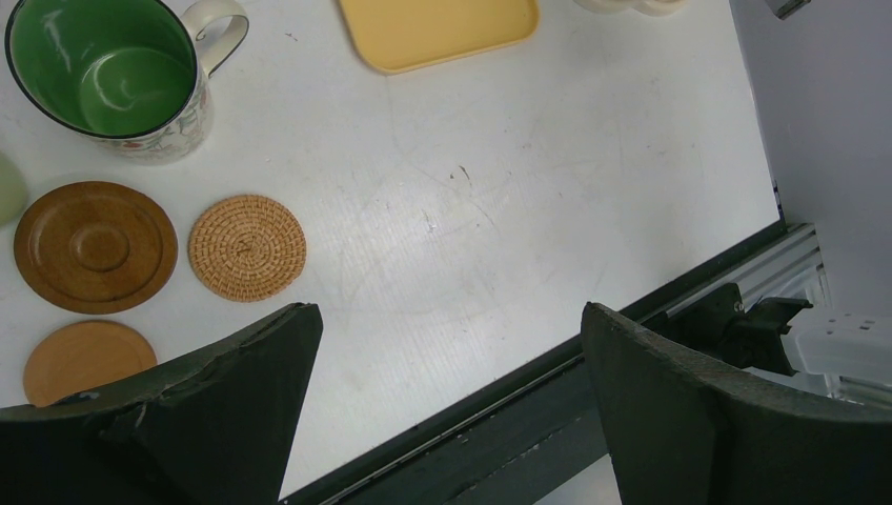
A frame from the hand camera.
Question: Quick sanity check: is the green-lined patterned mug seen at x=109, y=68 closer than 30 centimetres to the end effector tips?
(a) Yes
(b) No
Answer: b

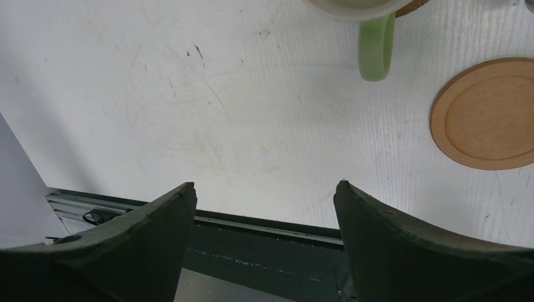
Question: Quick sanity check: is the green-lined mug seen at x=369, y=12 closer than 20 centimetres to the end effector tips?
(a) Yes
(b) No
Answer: a

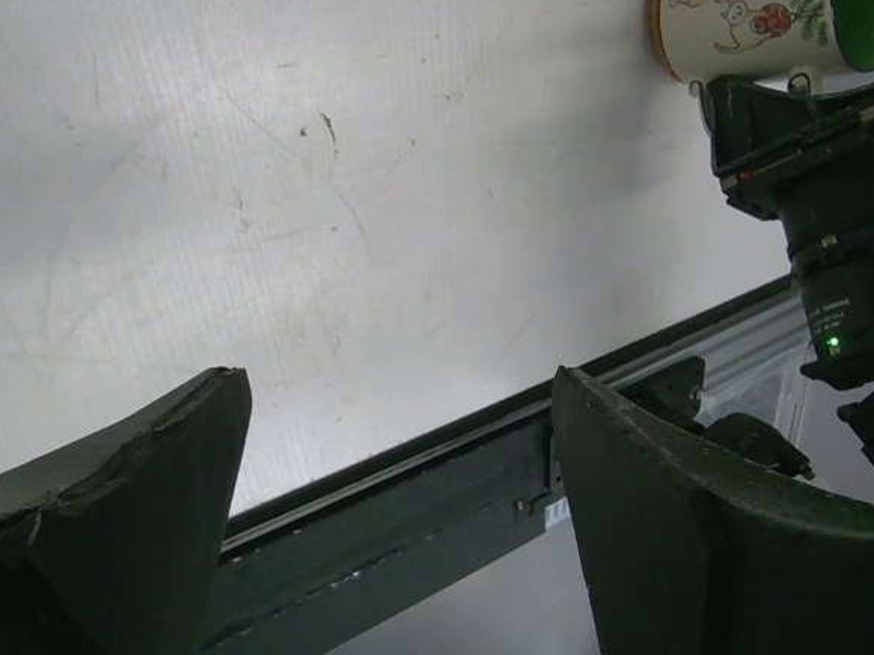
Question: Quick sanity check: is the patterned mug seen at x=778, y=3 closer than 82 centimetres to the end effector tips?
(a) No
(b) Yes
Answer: b

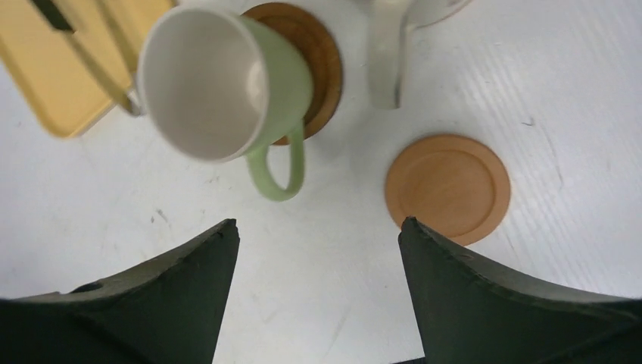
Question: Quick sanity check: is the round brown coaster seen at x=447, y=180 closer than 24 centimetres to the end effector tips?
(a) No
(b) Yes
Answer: b

